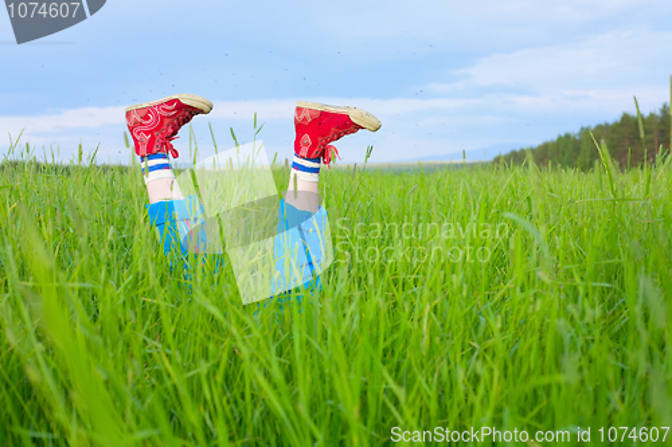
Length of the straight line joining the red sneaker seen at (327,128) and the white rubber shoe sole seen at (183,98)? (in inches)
19.1 in
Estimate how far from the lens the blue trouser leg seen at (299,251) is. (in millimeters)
1245 mm
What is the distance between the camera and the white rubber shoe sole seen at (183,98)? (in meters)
1.606 m
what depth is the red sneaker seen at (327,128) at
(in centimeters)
154.2 cm
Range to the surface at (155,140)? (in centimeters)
162.8 cm
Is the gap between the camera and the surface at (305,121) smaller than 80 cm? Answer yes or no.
No
